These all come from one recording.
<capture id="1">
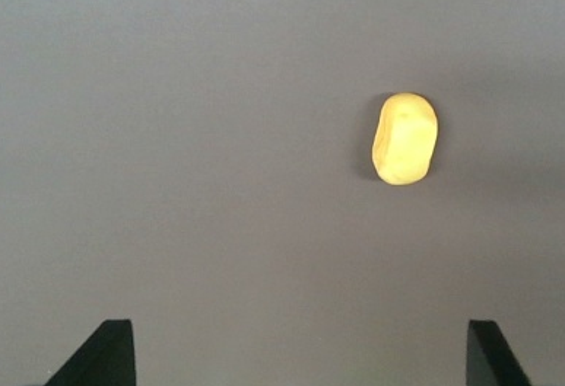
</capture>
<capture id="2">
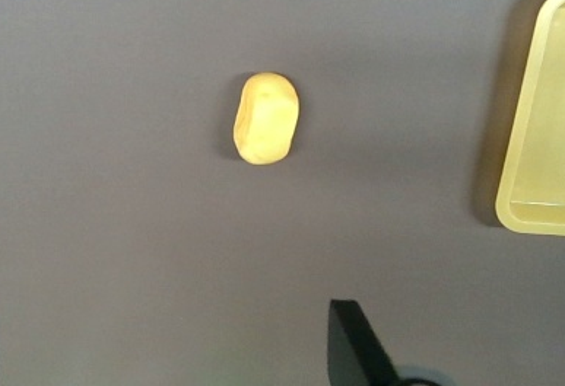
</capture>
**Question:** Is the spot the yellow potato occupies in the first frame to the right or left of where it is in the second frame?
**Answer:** right

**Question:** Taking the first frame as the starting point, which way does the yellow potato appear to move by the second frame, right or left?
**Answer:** left

